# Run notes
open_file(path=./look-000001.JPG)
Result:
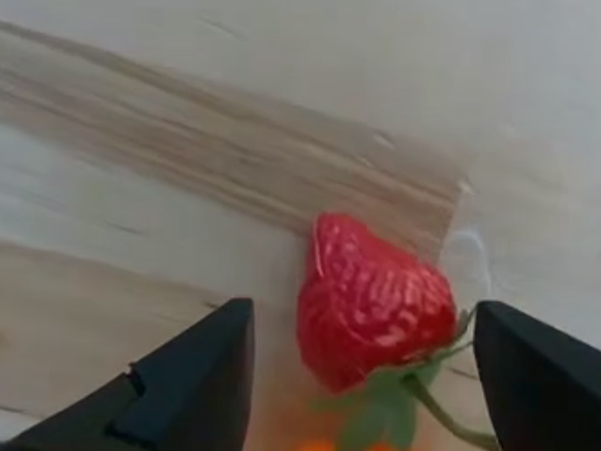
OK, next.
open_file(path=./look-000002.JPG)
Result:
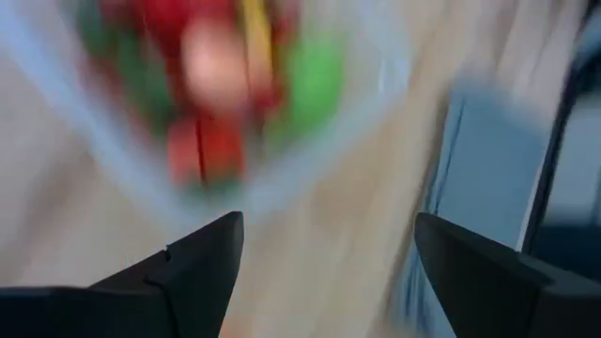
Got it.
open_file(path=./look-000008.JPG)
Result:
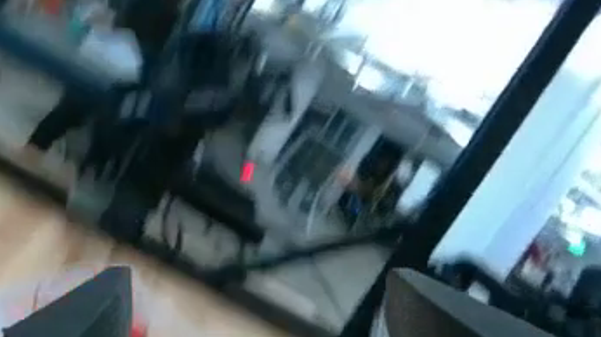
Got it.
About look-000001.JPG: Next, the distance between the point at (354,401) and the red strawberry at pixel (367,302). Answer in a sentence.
A string stretched from the point at (354,401) to the red strawberry at pixel (367,302) would measure 1.0in.

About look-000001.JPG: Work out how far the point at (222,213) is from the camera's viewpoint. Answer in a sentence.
The range from the camera to the point at (222,213) is 4.9in.

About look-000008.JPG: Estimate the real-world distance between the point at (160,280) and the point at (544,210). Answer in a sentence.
Between the point at (160,280) and the point at (544,210), the distance is 138.2in.

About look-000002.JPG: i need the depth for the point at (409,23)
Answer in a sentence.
From the look of it, the point at (409,23) is 11.3in from the camera.

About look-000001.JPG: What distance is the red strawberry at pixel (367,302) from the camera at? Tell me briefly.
The depth of the red strawberry at pixel (367,302) is 4.5in.

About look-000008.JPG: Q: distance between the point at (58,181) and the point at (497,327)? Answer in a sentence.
The distance separating the point at (58,181) and the point at (497,327) is roughly 24.8in.

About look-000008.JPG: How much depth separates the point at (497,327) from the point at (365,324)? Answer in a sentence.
From the viewpoint, the point at (365,324) is farther than the point at (497,327) by approximately 28.1in.

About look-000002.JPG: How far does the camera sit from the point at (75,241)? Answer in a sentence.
In camera coordinates, the point at (75,241) has a depth of 7.0in.

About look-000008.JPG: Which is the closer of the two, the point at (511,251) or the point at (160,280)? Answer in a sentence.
Between the point at (511,251) and the point at (160,280), the one closer to the camera is the point at (160,280).

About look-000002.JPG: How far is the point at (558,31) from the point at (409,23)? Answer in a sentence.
The point at (558,31) and the point at (409,23) sit about 9.1in from each other.

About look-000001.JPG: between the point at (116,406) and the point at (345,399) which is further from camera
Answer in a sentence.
Between the point at (116,406) and the point at (345,399), the object deeper in the scene is the point at (345,399).

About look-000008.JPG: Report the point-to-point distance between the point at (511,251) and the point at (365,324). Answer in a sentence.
The distance from the point at (511,251) to the point at (365,324) is 125.4in.

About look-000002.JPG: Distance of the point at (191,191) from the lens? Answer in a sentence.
The camera sees the point at (191,191) at a depth of 8.0in.

